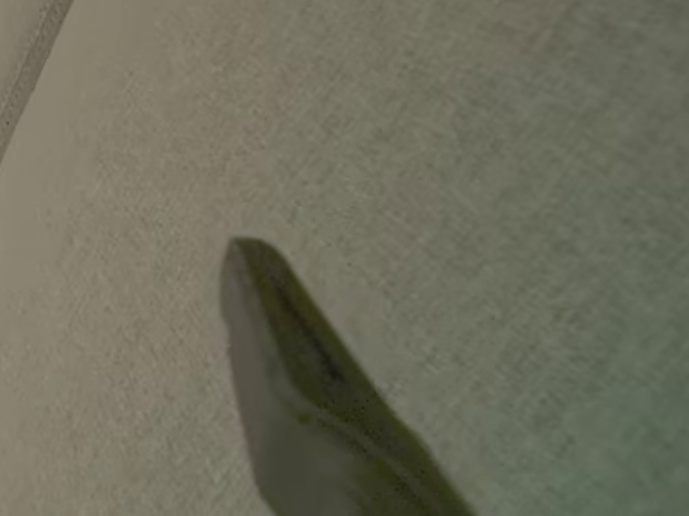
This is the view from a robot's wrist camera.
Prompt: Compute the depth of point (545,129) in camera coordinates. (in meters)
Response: Roughly 0.169 meters from the viewpoint.

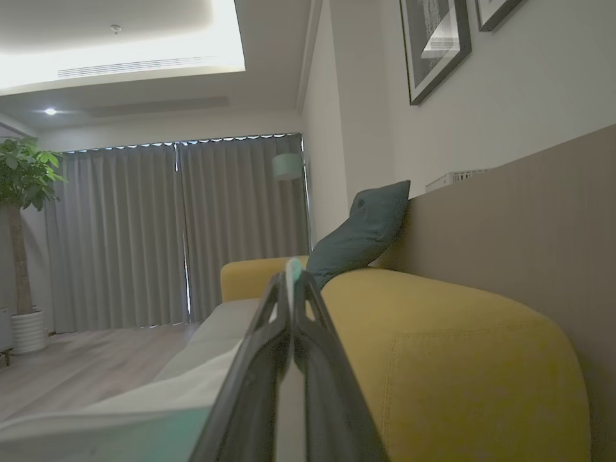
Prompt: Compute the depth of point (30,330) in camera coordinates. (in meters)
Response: Roughly 2.614 meters from the viewpoint.

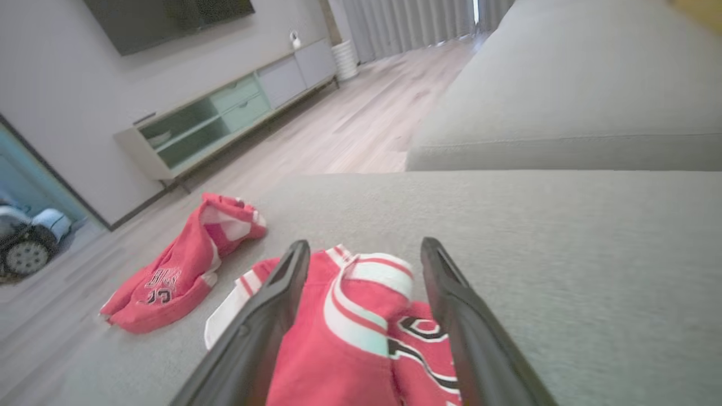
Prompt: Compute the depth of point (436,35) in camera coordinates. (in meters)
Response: Roughly 3.170 meters from the viewpoint.

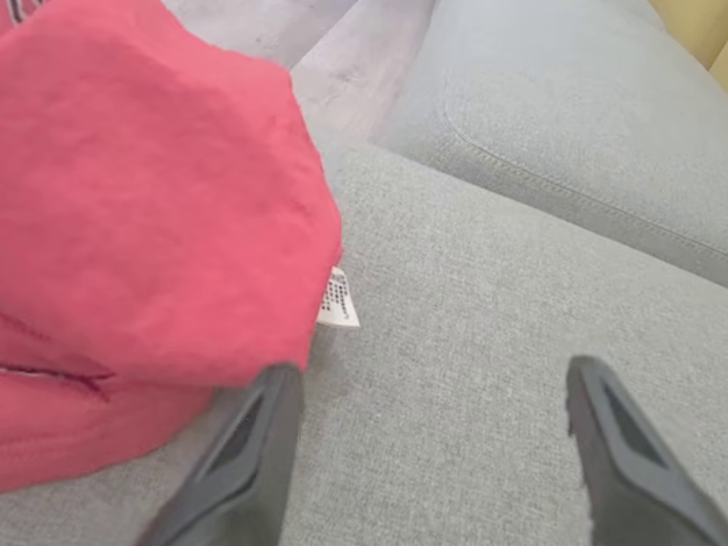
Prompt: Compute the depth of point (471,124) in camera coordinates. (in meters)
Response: Roughly 0.631 meters from the viewpoint.

